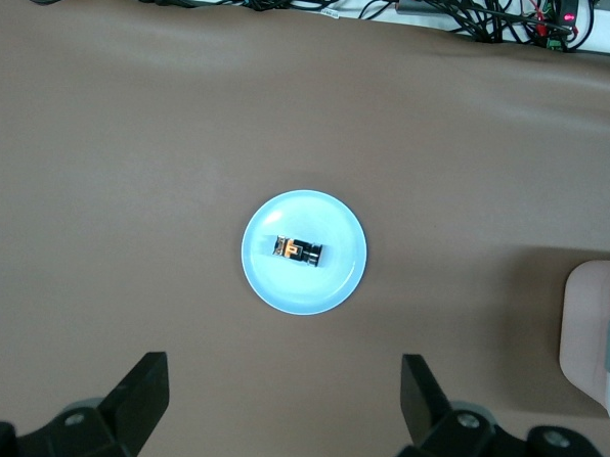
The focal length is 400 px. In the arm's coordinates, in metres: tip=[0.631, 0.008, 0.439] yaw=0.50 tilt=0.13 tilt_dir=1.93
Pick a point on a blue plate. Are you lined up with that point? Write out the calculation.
Blue plate: pixel (300, 288)
Where the gripper would land: (298, 277)
Gap right in the picture: about 0.003 m
Gap up in the picture: about -0.016 m
Picture right, in the arm's axes = (cos(yaw), sin(yaw)) = (cos(0.50), sin(0.50)) = (0.878, 0.479)
Picture up, in the arm's axes = (-sin(yaw), cos(yaw)) = (-0.479, 0.878)
Move = gap right * picture right + gap up * picture up = 0.003 * (0.878, 0.479) + (-0.016) * (-0.479, 0.878) = (0.010, -0.013) m
Goal = tip + move = (0.631, 0.008) + (0.010, -0.013) = (0.641, -0.005) m
Length of the move = sqrt(0.010^2 + (-0.013)^2) = 0.016 m
Lined up (within 0.02 m)? 0.016 < 0.02, so yes
